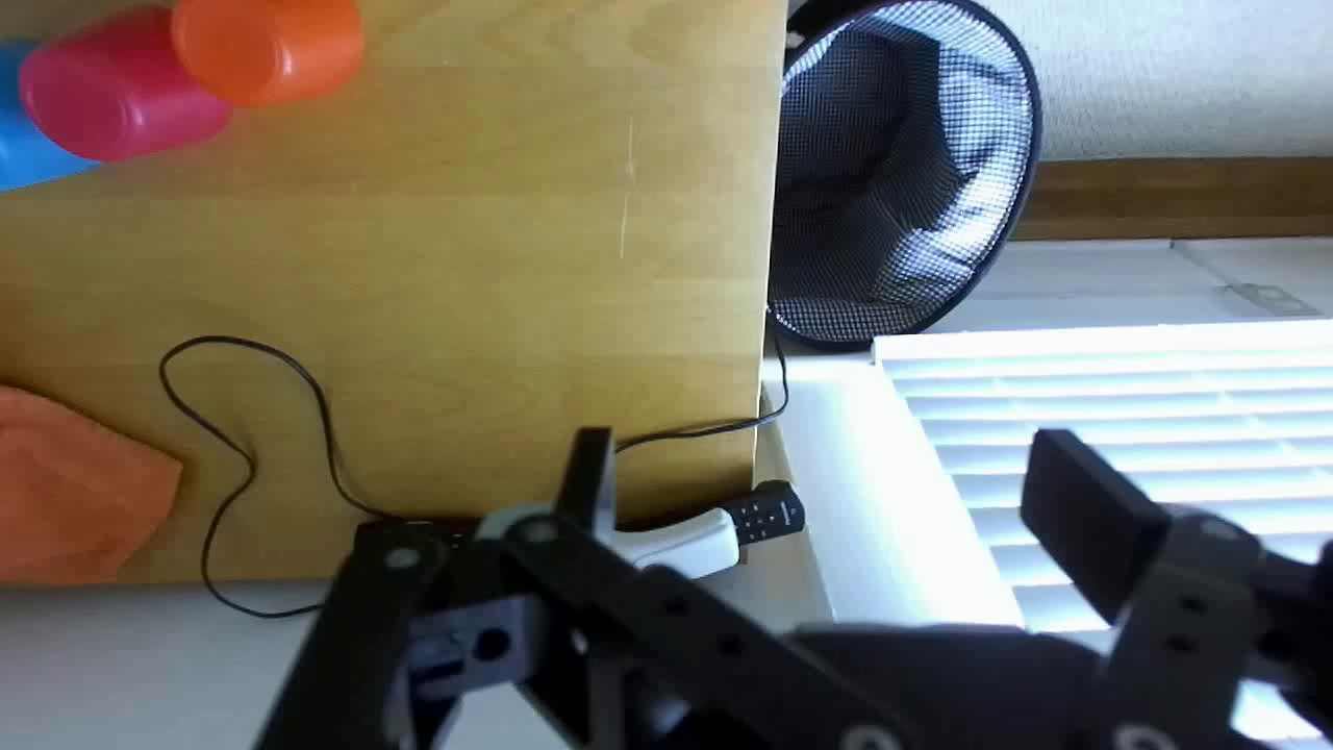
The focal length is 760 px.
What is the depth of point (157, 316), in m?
0.533
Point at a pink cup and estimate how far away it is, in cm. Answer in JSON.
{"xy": [120, 89], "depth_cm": 37.6}
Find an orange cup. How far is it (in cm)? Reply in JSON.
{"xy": [267, 48], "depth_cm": 36.7}
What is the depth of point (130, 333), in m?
0.539
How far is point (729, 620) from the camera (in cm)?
8.8
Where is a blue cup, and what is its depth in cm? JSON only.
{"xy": [32, 135], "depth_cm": 40.3}
